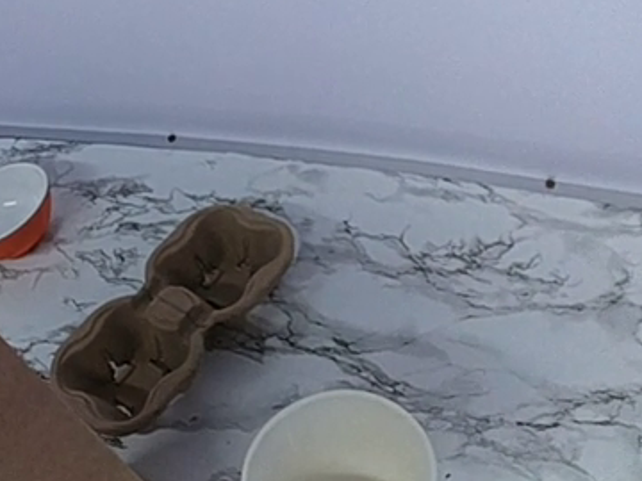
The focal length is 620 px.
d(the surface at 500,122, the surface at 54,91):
20.6 inches.
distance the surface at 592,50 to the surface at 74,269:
19.7 inches.
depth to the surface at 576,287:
18.2 inches.
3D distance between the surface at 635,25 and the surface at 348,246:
12.0 inches.
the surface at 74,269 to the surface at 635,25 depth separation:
4.5 inches.
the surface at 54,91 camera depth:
27.5 inches.
